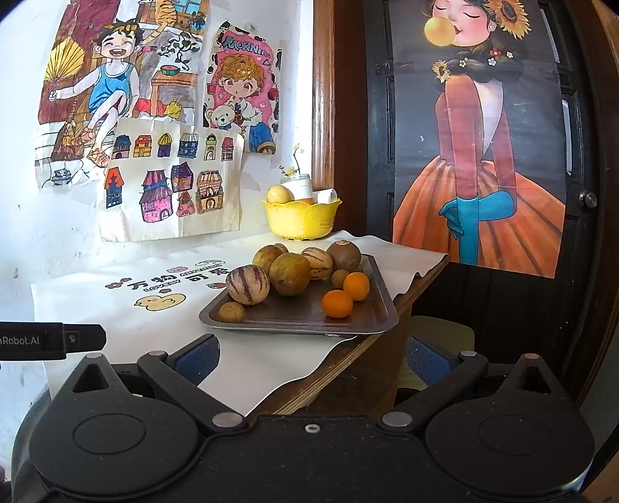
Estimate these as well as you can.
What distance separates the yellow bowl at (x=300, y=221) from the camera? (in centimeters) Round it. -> 69
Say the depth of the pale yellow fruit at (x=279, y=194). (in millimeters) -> 674
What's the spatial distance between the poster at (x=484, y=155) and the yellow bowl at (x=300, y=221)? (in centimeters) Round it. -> 62
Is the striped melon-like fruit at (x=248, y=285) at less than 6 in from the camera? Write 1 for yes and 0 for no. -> 0
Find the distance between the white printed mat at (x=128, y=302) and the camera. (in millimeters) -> 332
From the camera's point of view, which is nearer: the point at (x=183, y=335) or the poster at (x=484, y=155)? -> point at (x=183, y=335)
